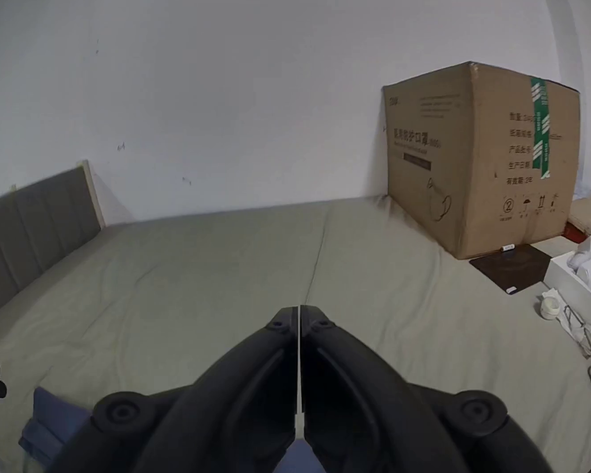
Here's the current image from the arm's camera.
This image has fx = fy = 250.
**How far away does the dark mat at (510, 269) sit from the point where this was shot? I need it in centimeters.**
49 cm

**Tell me the distance from the viewpoint to pixel (118, 186). I need it in centimeters.**
108 cm

**please estimate depth for pixel (297, 4)
I need it in centimeters.**
75 cm

**Between pixel (382, 191) and pixel (325, 427), what's closest to the camera?**
pixel (325, 427)

**From the camera's point of view, which is nearer: pixel (433, 340) or pixel (305, 279)?**
pixel (433, 340)

**Estimate how far from the lens pixel (243, 10) is. I need it in centimeters.**
75 cm

